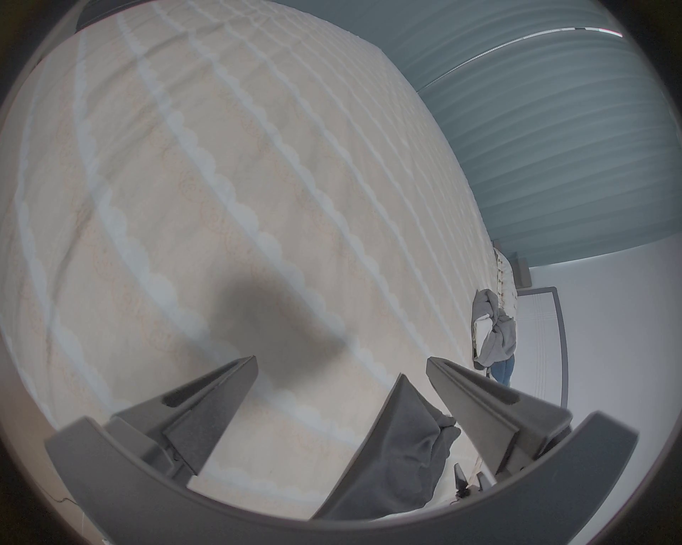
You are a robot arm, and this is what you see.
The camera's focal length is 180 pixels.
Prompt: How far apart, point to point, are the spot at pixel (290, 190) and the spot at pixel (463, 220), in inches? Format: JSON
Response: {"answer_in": 24.7}

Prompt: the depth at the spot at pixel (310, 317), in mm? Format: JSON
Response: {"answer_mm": 149}

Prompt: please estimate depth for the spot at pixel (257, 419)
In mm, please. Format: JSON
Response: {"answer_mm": 105}

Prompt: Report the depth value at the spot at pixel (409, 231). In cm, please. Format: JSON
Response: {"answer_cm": 27.3}

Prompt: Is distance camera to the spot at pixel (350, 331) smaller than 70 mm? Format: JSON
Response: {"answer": false}

